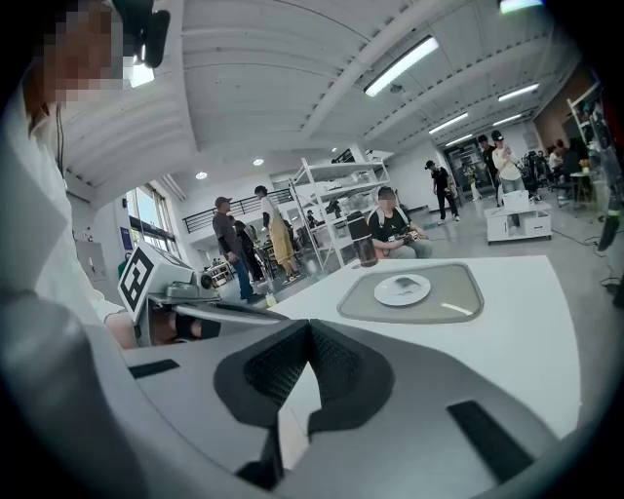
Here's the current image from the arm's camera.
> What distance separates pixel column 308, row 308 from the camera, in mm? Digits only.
495
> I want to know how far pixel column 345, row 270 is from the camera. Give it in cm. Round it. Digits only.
73
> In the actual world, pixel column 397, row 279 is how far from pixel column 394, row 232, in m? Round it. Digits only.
1.34
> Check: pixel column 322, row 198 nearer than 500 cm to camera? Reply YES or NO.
YES
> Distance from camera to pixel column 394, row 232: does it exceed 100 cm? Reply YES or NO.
YES
